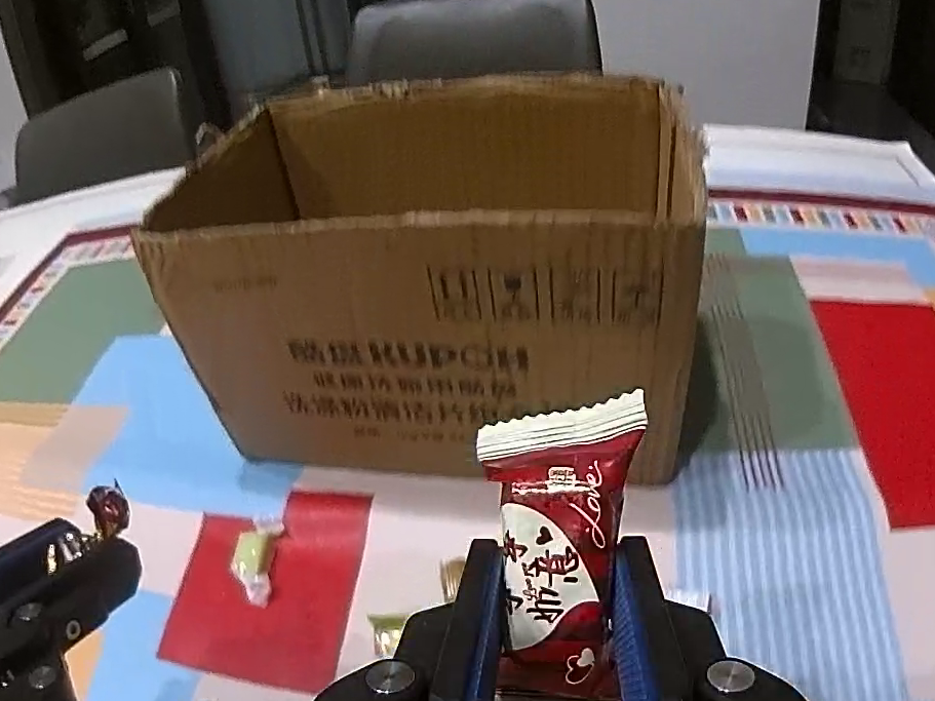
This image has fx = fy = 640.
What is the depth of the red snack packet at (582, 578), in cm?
12.0
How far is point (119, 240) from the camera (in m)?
0.54
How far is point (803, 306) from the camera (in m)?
0.40
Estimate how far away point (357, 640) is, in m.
0.25
